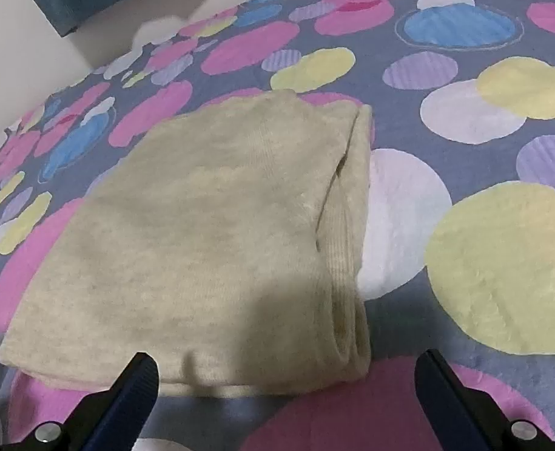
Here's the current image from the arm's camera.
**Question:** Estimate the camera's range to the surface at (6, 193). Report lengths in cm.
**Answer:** 54.5 cm

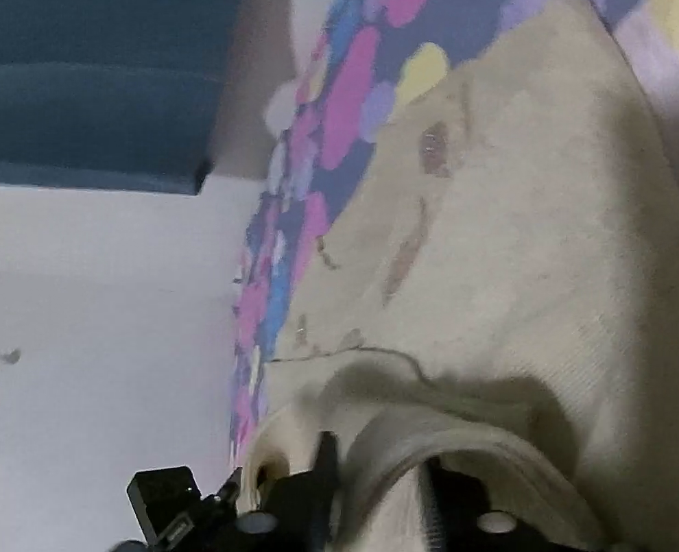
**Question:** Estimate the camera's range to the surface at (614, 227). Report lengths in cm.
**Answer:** 8.8 cm

